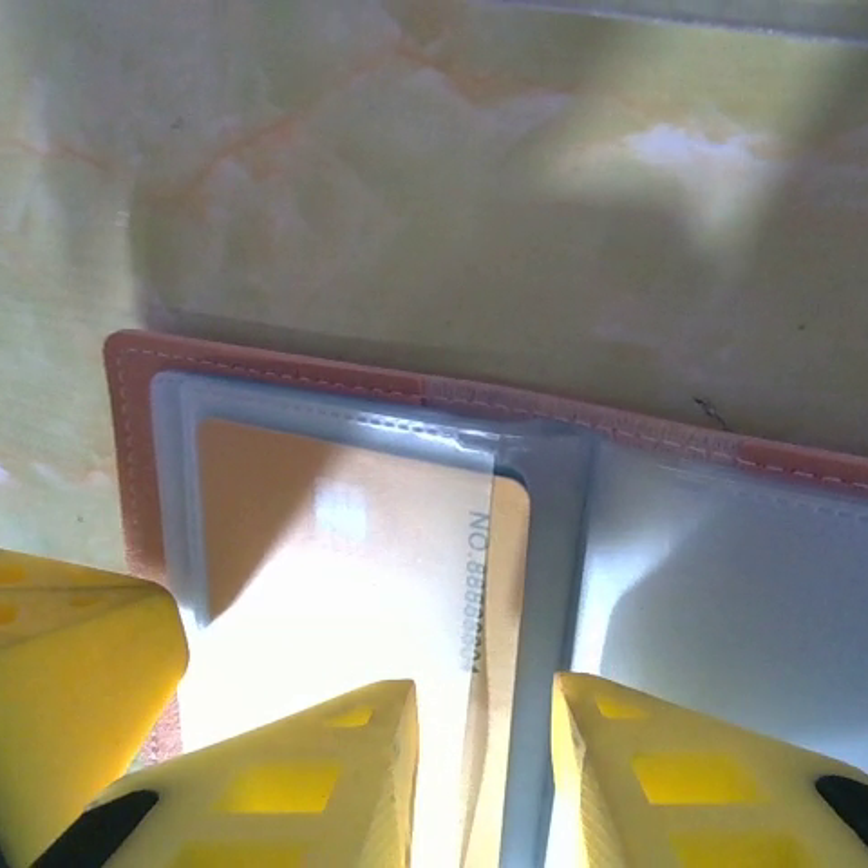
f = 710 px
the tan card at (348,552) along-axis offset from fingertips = 0.016 metres
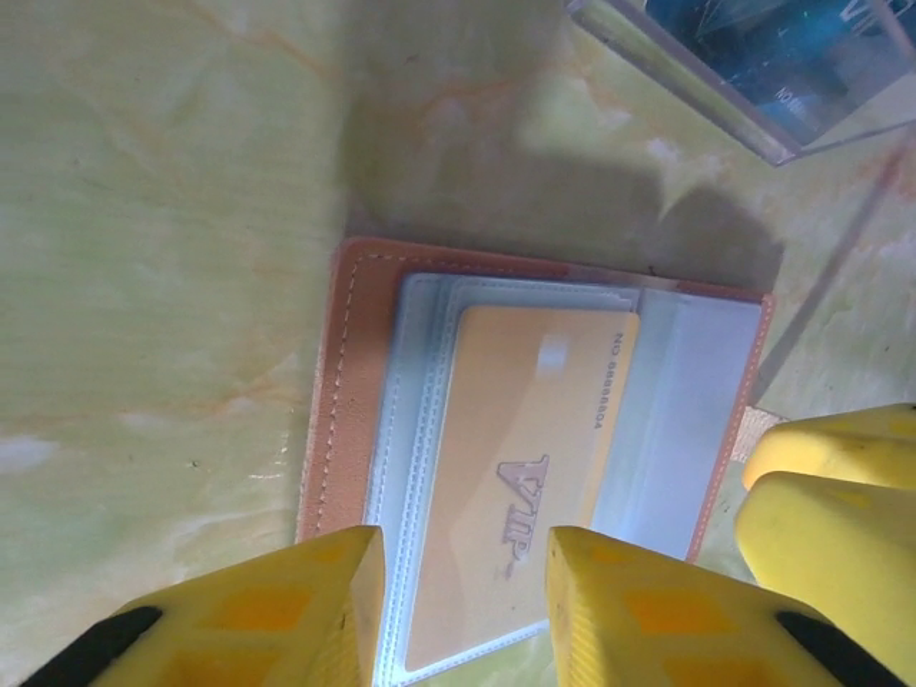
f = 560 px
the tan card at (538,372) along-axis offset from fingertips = 0.036 metres
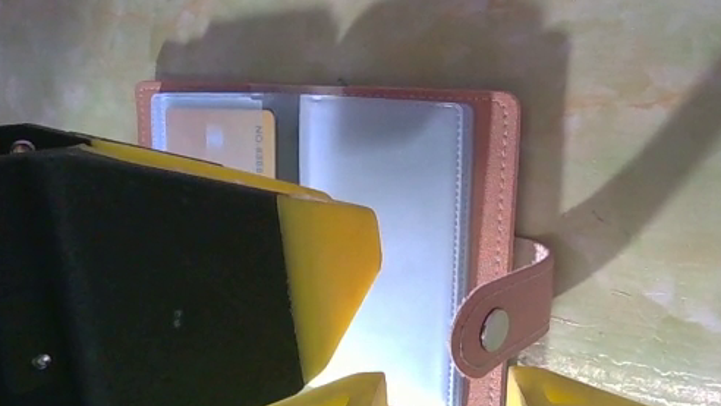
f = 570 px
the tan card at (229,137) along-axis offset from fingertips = 0.115 metres
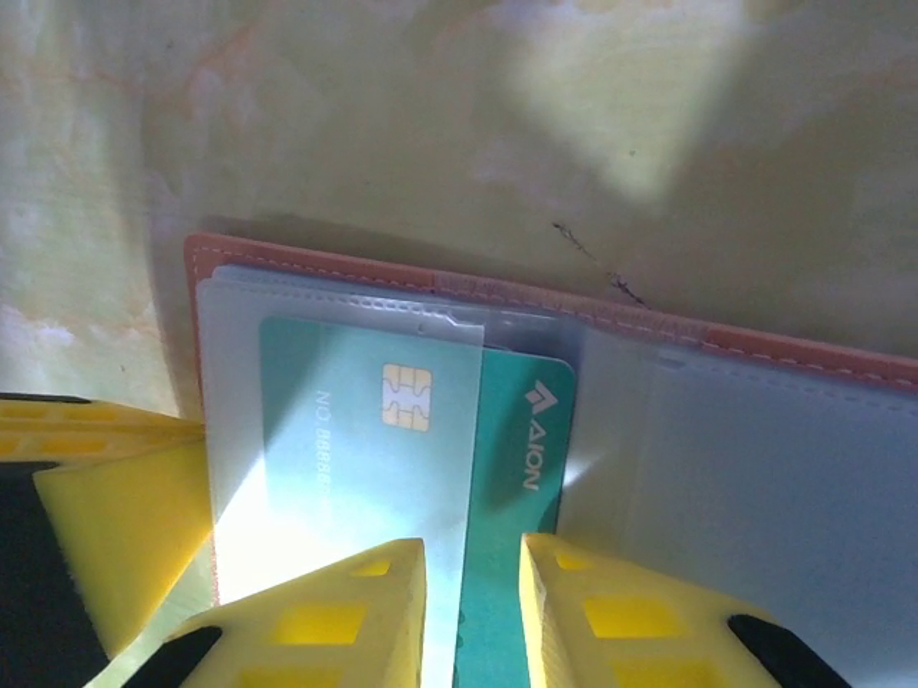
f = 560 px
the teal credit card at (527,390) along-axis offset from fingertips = 0.007 metres
